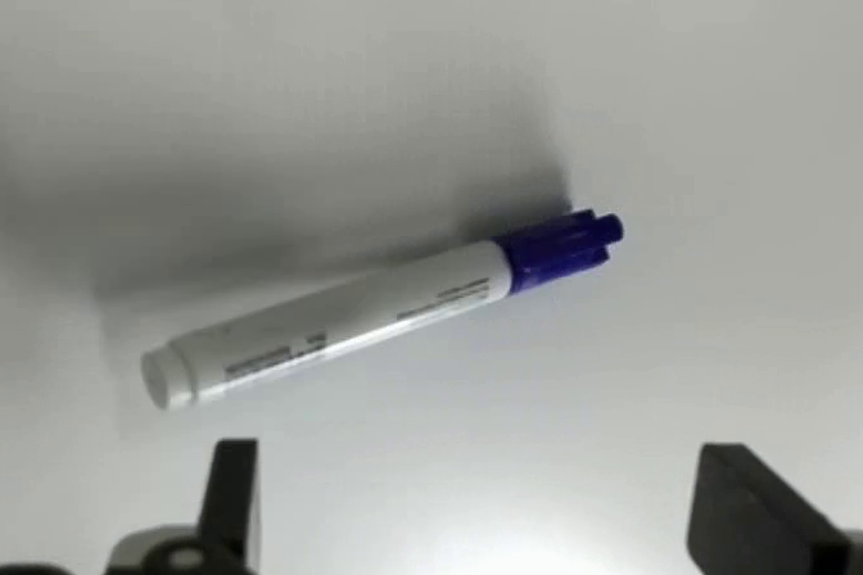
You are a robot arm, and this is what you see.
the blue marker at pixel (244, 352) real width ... 0.015 meters
